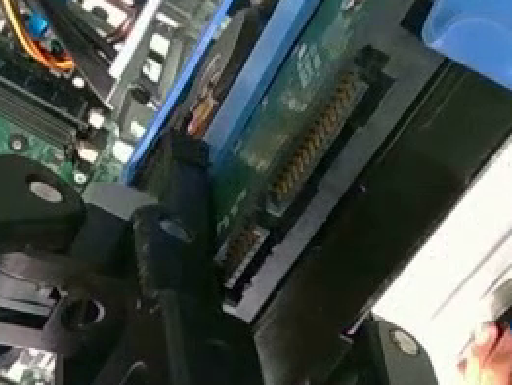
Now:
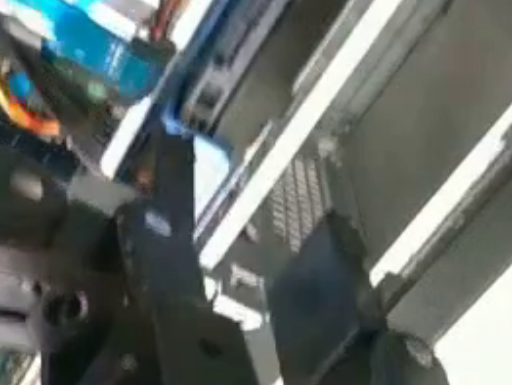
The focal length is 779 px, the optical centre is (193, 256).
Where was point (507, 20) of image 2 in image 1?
out of view
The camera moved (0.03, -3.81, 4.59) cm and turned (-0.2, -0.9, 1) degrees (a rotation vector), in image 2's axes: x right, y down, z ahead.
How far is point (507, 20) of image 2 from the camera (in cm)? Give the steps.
In image 1: out of view, so can't triangulate
Depth ≈ 25.3 cm
